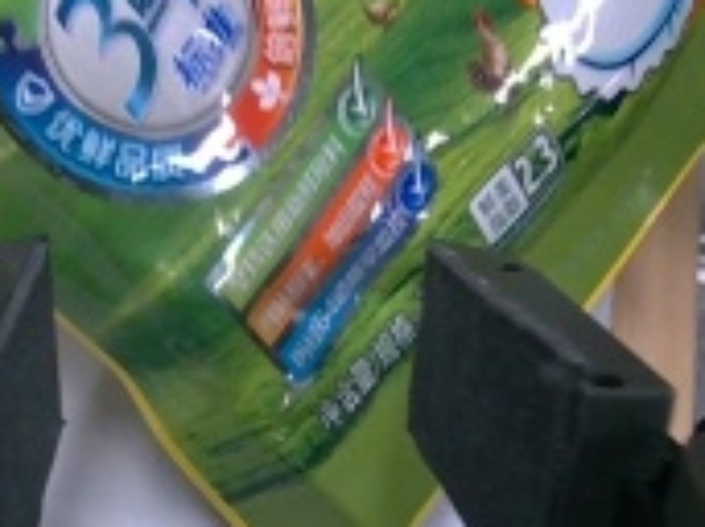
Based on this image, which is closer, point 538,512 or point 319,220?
point 538,512

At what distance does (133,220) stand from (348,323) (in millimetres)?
39

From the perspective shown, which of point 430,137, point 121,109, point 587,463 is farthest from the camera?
point 430,137

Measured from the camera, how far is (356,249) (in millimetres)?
152

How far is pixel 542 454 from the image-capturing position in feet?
0.279

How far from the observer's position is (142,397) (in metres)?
0.137

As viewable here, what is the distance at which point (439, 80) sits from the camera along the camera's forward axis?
0.539 ft

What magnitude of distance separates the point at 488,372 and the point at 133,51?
0.242 feet

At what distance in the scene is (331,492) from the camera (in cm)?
13.5

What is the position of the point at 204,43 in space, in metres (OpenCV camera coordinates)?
(-0.023, -0.034, 0.140)

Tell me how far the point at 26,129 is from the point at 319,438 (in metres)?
0.064

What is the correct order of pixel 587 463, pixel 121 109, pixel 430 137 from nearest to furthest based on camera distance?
pixel 587 463
pixel 121 109
pixel 430 137

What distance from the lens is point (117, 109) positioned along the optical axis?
0.435 feet

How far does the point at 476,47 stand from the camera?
0.557ft

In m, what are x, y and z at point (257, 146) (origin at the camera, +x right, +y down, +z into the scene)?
(-0.016, -0.019, 0.144)

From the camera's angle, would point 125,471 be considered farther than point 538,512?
Yes

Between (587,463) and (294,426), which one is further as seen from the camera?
(294,426)

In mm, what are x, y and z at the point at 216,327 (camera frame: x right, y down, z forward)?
(-21, 10, 137)

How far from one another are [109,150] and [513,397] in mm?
73

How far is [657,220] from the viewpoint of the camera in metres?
0.214

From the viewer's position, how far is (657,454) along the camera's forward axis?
0.082m
